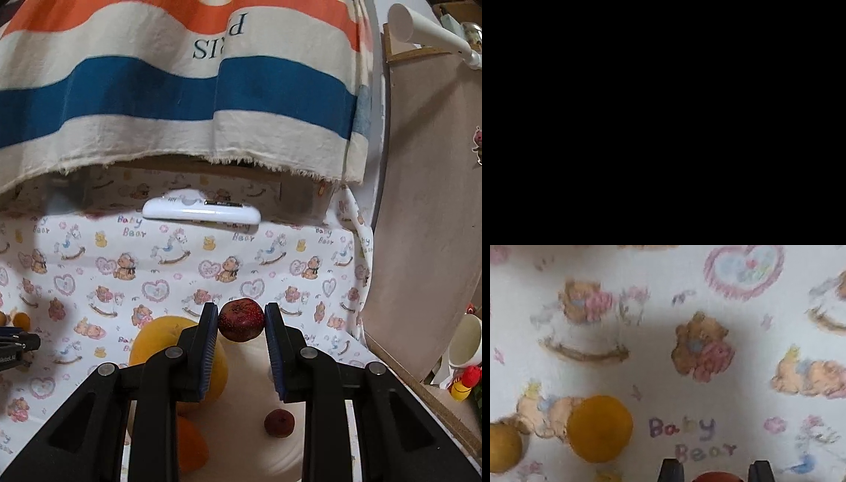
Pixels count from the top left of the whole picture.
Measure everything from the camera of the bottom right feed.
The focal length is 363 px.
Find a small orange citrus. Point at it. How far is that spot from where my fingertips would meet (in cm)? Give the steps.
Where the fingertips would meet: pixel (710, 470), depth ≈ 13.1 cm
Small orange citrus: pixel (600, 427), depth ≈ 13.8 cm
Forward = object depth − fingertip depth = 13.8 − 13.1 = 0.7 cm
Right of the fingertips ≈ -4.4 cm
Down from the fingertips ≈ -1.5 cm
Distance = √(forward² + right² + down²) = √(0.7² + (-4.4)² + (-1.5)²) = 4.7 cm
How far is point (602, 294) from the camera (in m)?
0.146
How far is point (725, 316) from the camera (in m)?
0.169
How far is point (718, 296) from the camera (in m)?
0.161
